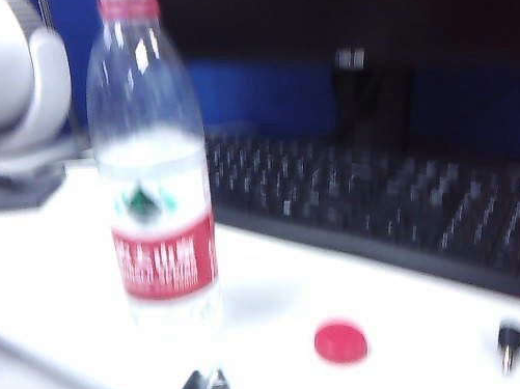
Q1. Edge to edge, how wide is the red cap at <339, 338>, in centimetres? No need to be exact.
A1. 3 cm.

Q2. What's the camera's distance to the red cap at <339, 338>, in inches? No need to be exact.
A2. 11 in.

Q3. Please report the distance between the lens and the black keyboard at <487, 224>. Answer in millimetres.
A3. 359 mm.

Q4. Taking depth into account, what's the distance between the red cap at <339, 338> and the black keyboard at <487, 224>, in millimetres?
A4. 161 mm.

